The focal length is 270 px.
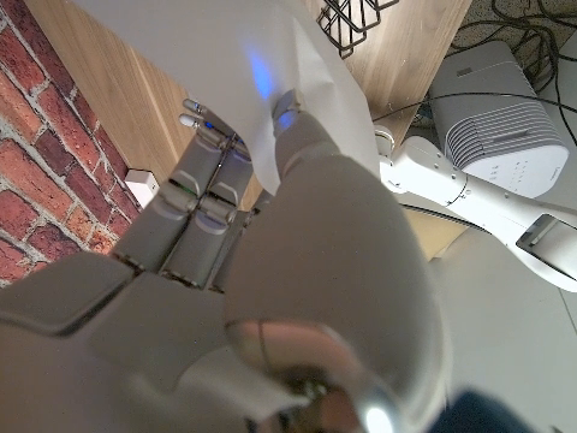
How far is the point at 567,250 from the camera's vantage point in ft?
1.466

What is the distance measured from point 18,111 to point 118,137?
0.241 meters

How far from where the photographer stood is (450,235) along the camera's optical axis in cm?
177.3

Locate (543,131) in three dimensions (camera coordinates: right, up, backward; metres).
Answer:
(0.824, 0.253, -0.980)

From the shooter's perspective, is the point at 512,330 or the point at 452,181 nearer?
the point at 452,181

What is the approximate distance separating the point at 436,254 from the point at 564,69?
3.417 ft

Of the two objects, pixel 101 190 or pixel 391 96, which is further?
pixel 101 190

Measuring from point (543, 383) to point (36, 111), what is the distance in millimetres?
1949

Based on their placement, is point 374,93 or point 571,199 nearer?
point 374,93

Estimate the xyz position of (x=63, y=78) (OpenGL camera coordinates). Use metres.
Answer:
(-0.468, 0.264, -0.513)

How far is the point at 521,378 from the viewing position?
1.344 m

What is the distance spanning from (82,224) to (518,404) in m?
1.880

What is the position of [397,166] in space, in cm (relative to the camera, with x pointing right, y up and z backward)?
(17.9, 7.6, -47.3)

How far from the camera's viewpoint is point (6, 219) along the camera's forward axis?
0.420 m

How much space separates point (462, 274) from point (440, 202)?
1.528 m

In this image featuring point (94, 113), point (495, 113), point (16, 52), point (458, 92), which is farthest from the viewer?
point (458, 92)

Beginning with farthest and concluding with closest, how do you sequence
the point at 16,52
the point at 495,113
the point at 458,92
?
the point at 458,92 → the point at 495,113 → the point at 16,52

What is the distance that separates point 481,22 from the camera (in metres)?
1.240

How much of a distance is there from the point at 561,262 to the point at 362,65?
42.0 cm

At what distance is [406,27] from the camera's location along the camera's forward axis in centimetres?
44.5

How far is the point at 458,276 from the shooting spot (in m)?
1.781

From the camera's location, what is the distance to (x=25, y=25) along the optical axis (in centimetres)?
43.3

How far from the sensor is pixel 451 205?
0.496 metres
